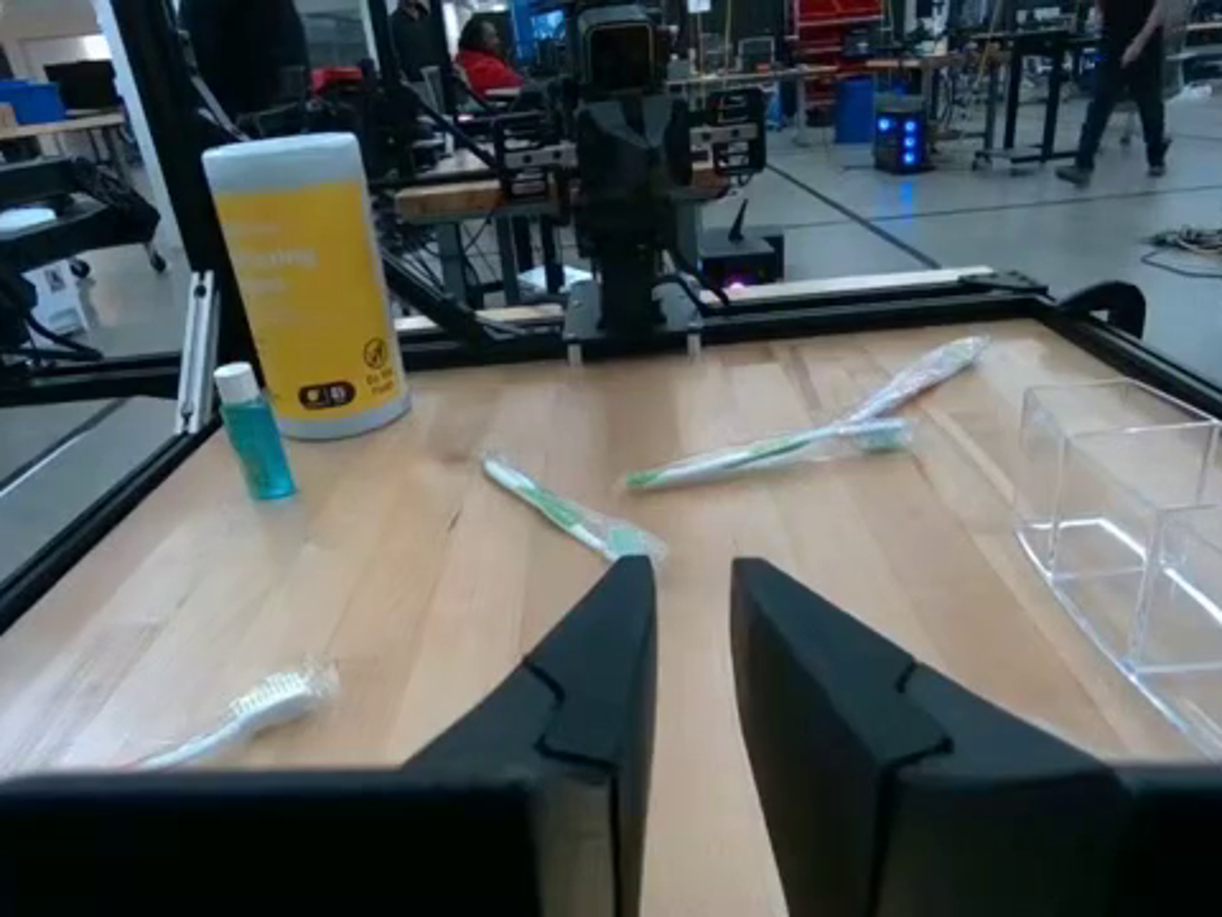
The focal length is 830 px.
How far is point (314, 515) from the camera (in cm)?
52.1
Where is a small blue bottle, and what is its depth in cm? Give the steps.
Position in the image: (245, 406)
Endpoints: (231, 366), (275, 499)
Size in pixels = √((275 − 231)² + (499 − 366)²) = 140 px
Real size ≈ 9.2 cm
Distance = focal length × real size ÷ size in pixels = 830 × 9.2 ÷ 140 = 54.5 cm
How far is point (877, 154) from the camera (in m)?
6.23
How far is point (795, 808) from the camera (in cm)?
8.0
